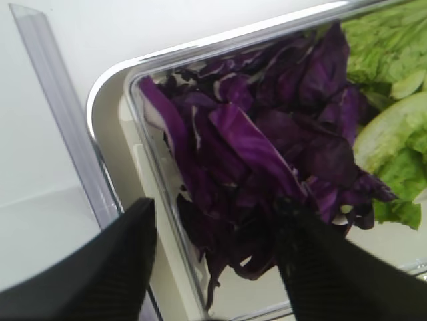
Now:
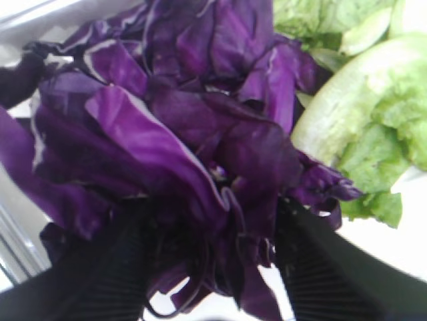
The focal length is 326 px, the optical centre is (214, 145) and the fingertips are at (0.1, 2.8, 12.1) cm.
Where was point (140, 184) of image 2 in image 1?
[232, 176]
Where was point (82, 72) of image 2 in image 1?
[202, 92]
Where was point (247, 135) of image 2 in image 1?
[323, 146]
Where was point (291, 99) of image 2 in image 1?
[354, 125]
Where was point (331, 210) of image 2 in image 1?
[364, 215]
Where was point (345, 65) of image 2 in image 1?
[391, 105]
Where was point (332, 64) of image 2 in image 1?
[379, 104]
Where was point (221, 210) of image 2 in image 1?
[302, 195]
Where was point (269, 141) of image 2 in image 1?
[338, 151]
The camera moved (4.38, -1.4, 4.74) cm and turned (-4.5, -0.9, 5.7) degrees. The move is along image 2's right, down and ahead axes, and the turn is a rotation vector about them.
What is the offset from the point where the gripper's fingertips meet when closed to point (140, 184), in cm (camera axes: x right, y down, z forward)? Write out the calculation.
Match in image 1: (232, 176)
Lens distortion: small
Corrected for the turn = (232, 176) rotated by (4.5, 0.9, -5.7) degrees = (239, 148)
Shift in x = 239 − 140 = 99 px
Pixels from centre = 239 − 214 = 25 px
Depth = (focal length × move right − pixels from centre × move ahead) ÷ shift = (326 × 4.38 − 25 × 4.74) ÷ 99 = (1427.88 − 118.5) ÷ 99 = 1309.38 ÷ 99 = 13.2 cm
Right of the camera = (x − centre x) × depth ÷ focal length = (140 − 214) × 13.2 ÷ 326 = -3.0 cm
Down from the camera = (y − centre y) × depth ÷ focal length = (184 − 145) × 13.2 ÷ 326 = 1.6 cm
From the fingertips = (right, down, depth) − fingertips = (-3.0, 1.6, 13.2) − (0.1, 2.8, 12.1) = (-3.1, -1.2, 1.1) cm
Would closing now pinch that exact spot? maybe
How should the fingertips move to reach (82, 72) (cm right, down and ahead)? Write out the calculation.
Match in image 1: (202, 92)
Lens distortion: small
Corrected for the turn = (202, 92) rotated by (4.5, 0.9, -5.7) degrees = (200, 67)
Shift in x = 200 − 82 = 118 px
Pixels from centre = 200 − 214 = -14 px
Depth = (focal length × move right − pixels from centre × move ahead) ÷ shift = (326 × 4.38 − (-14) × 4.74) ÷ 118 = (1427.88 − (-66.36)) ÷ 118 = 1494.24 ÷ 118 = 12.7 cm
Right of the camera = (x − centre x) × depth ÷ focal length = (82 − 214) × 12.7 ÷ 326 = -5.1 cm
Down from the camera = (y − centre y) × depth ÷ focal length = (72 − 145) × 12.7 ÷ 326 = -2.8 cm
From the fingertips = (right, down, depth) − fingertips = (-5.1, -2.8, 12.7) − (0.1, 2.8, 12.1) = (-5.2, -5.6, 0.6) cm
Would closing now pinch that exact spot? no
